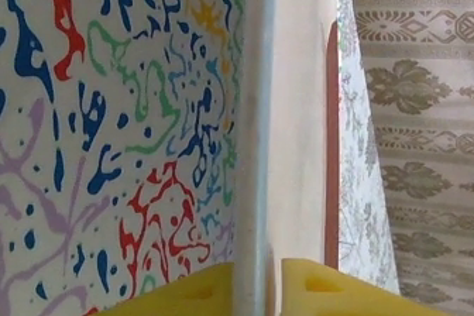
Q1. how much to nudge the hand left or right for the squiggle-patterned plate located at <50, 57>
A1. left: 45 mm

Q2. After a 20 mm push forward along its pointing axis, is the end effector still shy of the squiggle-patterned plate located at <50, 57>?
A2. yes

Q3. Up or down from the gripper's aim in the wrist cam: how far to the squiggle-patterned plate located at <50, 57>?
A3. up: 26 mm

